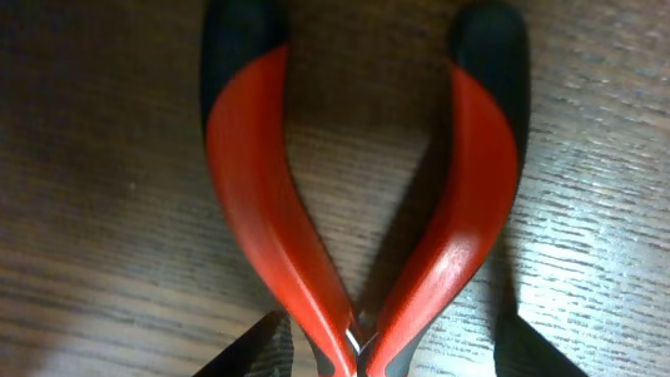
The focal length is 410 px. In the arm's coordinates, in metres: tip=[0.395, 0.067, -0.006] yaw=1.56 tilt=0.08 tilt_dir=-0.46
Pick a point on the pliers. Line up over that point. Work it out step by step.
Pliers: pixel (243, 48)
Going straight down, the gripper lands at: (391, 333)
Gap right in the image ≈ -0.022 m
Gap up in the image ≈ 0.065 m
Image right, in the arm's axes = (cos(yaw), sin(yaw)) = (cos(1.56), sin(1.56)) = (0.011, 1.000)
Image up, in the arm's axes = (-sin(yaw), cos(yaw)) = (-1.000, 0.011)
Move = gap right · image right + gap up · image up = -0.022 · (0.011, 1.000) + 0.065 · (-1.000, 0.011) = (-0.065, -0.021) m
Goal = tip + move = (0.395, 0.067) + (-0.065, -0.021) = (0.330, 0.046) m
Length of the move = √((-0.065)² + (-0.021)²) = 0.068 m
Lined up before moving (within 0.02 m)? 0.068 ≥ 0.02, so no
